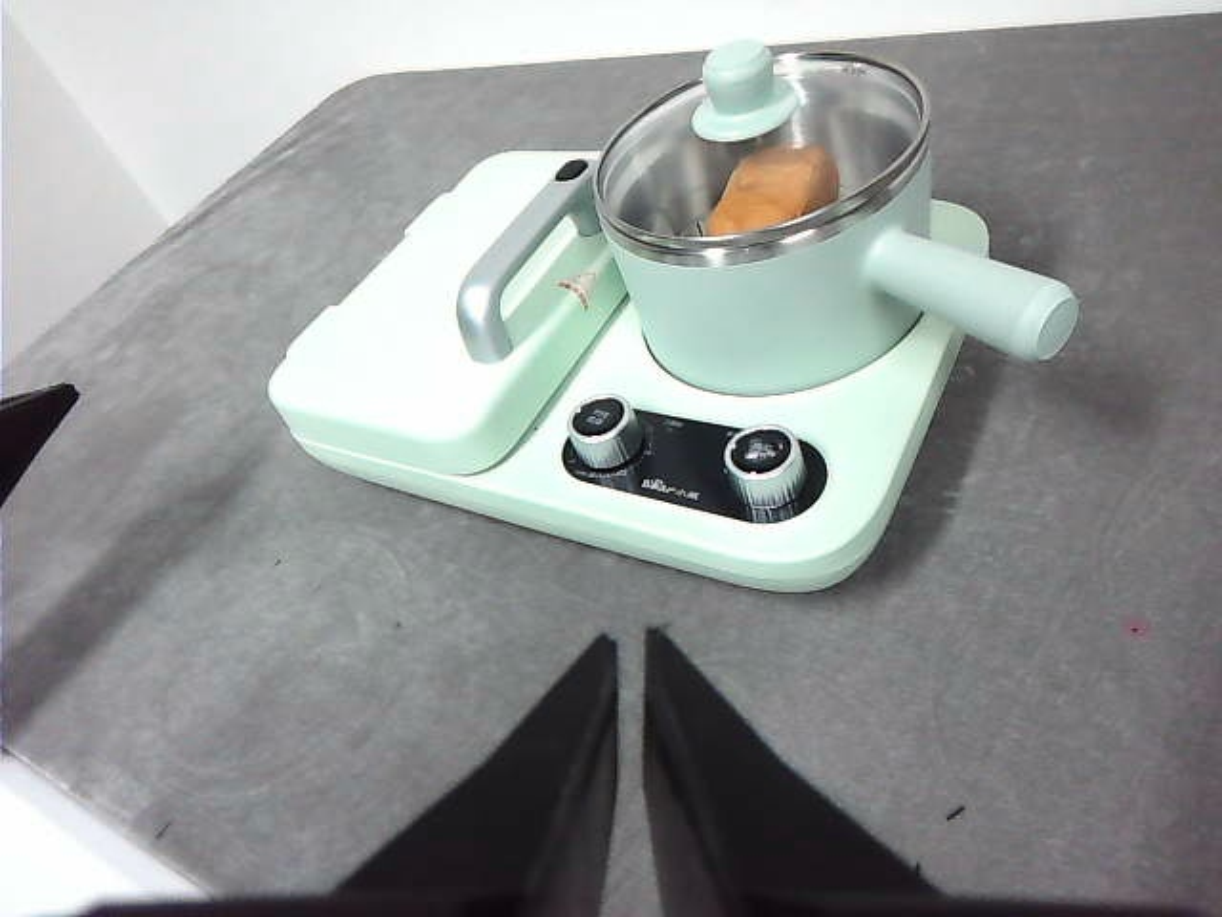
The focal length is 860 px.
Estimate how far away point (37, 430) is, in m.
0.472
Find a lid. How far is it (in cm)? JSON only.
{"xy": [760, 136], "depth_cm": 37.8}
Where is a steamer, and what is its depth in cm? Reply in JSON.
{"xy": [783, 287], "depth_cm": 36.8}
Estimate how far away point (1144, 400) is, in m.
0.419
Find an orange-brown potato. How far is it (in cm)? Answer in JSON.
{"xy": [772, 190], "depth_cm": 38.7}
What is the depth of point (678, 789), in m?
0.088
